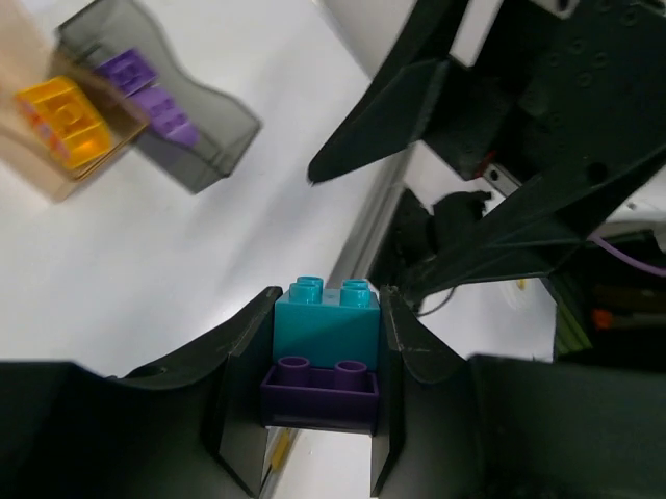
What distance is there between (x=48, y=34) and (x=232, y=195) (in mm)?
206

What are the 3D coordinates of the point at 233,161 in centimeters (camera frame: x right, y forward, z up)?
(-9.1, 37.2, 8.3)

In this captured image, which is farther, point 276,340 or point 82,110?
point 82,110

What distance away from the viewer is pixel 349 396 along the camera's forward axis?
0.104 metres

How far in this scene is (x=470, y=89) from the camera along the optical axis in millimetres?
196

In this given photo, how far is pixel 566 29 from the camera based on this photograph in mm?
151

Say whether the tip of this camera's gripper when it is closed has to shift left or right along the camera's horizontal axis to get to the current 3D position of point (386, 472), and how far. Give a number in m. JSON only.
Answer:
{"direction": "right", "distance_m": 0.017}

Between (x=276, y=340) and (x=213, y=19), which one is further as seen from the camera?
(x=213, y=19)

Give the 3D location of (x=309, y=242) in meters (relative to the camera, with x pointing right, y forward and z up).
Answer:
(-0.029, 0.498, 0.013)

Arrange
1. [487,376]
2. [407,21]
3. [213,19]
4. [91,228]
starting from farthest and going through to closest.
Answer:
[213,19]
[91,228]
[407,21]
[487,376]

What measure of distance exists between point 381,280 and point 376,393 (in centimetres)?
46.2

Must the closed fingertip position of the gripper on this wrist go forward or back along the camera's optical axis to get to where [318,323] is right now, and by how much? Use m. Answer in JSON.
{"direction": "back", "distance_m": 0.028}

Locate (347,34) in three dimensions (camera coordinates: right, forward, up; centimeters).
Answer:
(2.3, 67.5, 36.4)

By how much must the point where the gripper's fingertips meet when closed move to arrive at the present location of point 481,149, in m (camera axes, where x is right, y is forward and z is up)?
(0.080, 0.054, 0.069)

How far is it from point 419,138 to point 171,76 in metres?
0.269

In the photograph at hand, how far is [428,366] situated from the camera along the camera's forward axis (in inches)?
3.01

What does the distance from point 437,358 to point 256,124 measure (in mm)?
360

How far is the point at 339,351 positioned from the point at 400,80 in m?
0.123

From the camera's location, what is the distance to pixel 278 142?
1.639ft

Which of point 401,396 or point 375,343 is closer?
point 401,396

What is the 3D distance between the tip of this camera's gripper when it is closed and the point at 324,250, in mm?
364

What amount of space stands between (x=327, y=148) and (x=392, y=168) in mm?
493

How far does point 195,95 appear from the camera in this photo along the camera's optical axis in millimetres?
390

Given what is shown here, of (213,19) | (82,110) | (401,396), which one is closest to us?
(401,396)

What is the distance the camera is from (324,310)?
0.399 feet

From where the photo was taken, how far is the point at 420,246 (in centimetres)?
56.9

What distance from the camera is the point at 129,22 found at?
0.348 m
